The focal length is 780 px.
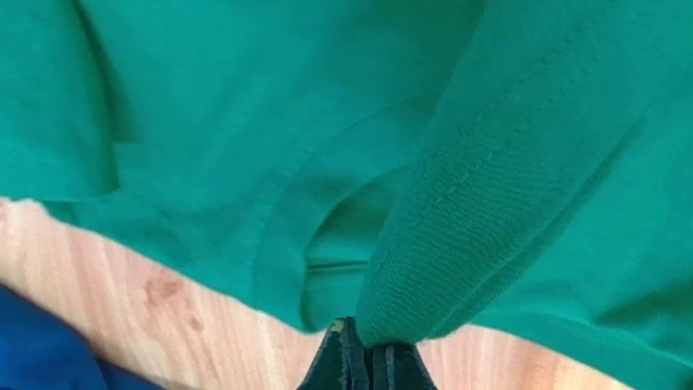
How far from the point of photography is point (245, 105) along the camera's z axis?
24.6 cm

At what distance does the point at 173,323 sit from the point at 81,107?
124mm

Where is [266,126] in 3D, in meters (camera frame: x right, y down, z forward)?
(-0.025, -0.021, 0.247)

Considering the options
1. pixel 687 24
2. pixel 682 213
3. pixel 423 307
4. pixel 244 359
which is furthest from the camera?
pixel 244 359

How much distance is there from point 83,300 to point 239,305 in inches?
3.29

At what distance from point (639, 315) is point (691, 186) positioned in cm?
4.6

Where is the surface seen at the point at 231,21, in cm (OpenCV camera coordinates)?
(-3.3, -5.1, 23.3)

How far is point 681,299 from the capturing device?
22.8cm

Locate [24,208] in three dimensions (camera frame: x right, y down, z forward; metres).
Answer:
(-0.133, 0.006, 0.327)

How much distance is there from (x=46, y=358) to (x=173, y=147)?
0.476 feet

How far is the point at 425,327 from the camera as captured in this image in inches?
5.70

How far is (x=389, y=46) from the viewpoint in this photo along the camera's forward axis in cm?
22.3

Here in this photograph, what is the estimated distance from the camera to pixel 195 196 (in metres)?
0.275

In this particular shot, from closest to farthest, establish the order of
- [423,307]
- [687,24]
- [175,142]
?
[423,307] → [687,24] → [175,142]

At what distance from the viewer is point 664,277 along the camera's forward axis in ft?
0.749

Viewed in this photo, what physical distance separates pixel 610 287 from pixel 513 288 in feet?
0.096

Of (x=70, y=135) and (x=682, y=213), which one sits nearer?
(x=682, y=213)

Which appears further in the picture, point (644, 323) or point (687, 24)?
point (644, 323)

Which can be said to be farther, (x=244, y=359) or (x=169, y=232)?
(x=244, y=359)

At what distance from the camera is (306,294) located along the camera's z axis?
0.902ft

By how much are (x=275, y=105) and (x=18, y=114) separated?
0.076m

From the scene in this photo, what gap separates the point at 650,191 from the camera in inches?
8.37

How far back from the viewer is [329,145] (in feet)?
0.804
